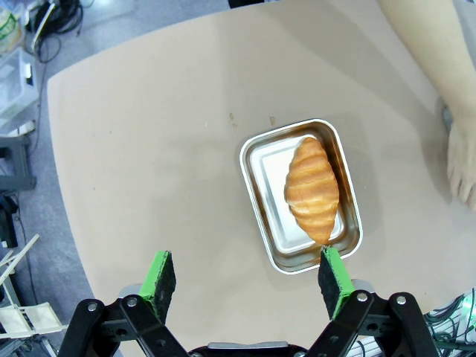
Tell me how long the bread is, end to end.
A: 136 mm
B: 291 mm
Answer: A
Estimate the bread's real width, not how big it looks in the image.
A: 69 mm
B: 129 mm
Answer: A
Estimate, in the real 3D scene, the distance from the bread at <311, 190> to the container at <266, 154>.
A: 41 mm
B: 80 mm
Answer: B
